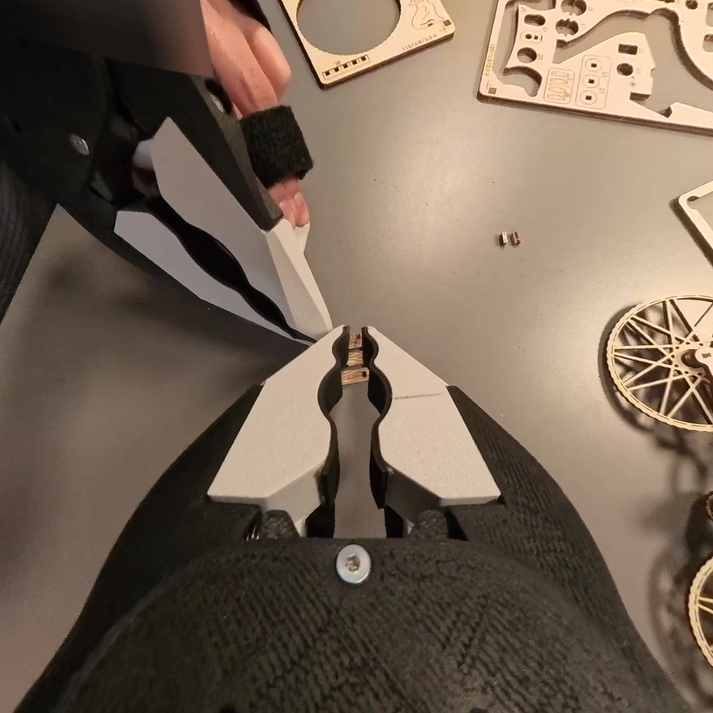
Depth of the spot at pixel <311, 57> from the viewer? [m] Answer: The depth is 0.186 m.
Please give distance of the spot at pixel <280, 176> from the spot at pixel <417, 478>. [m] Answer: ~0.113 m
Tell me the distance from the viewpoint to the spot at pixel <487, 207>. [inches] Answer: Its depth is about 6.7 in.
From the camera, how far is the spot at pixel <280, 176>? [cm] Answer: Depth: 11.2 cm.
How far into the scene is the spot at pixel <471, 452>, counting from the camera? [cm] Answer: 7.4 cm, roughly.
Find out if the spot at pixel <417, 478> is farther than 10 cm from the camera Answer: no
